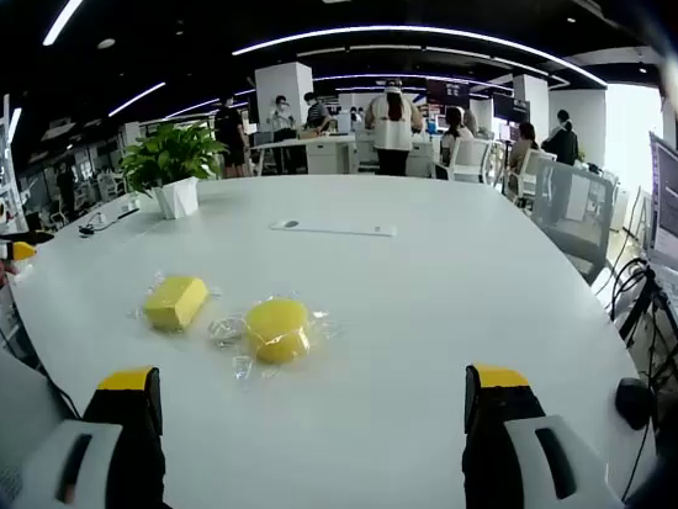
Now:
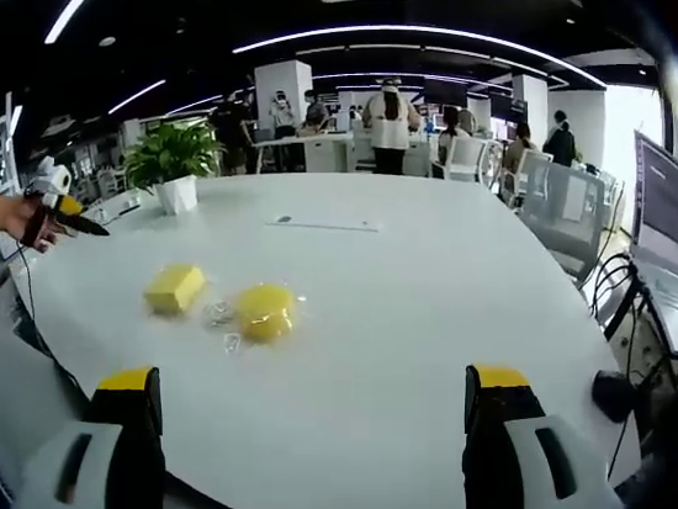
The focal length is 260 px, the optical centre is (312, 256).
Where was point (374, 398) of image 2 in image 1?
[400, 425]
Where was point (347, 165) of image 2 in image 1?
[348, 167]
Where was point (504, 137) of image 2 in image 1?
[507, 137]
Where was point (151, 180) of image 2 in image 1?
[149, 183]
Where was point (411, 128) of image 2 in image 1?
[414, 129]
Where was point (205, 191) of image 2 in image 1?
[206, 194]
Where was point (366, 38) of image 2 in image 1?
[367, 39]
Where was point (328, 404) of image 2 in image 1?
[351, 434]
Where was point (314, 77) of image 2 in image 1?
[315, 78]
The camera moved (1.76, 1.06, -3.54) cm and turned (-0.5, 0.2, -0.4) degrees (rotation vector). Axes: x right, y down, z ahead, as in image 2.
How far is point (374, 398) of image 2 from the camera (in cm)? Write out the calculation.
Same point in image 1: (400, 425)
Lens distortion: too large to triangulate
Depth by eye: about 23.3 cm
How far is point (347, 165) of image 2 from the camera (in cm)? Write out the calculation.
Same point in image 1: (348, 167)
Lens distortion: small
With the camera's turn undone = (348, 167) rotated by (0.5, -0.2, 0.4) degrees = (348, 165)
Disparity in x = 348 - 347 = 1 px, too small to triangulate
Depth by eye: about 333.4 cm
